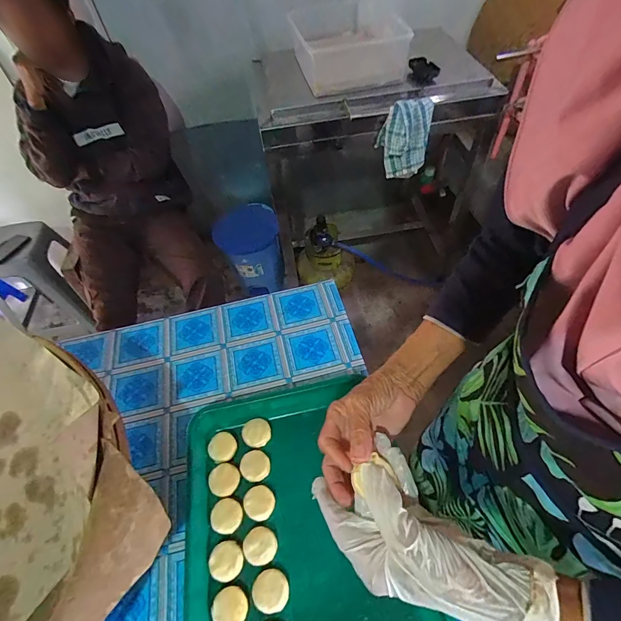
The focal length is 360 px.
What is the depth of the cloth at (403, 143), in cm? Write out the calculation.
Opposite edges: (409, 98), (394, 179)
Physical size: about 23.0 cm
Size in the image = sqrt((409 - 394)^2 + (179 - 98)^2) = 82 px
Depth = focal length * physical size / size in the image = 360 * 23.0 / 82 = 101.0 cm
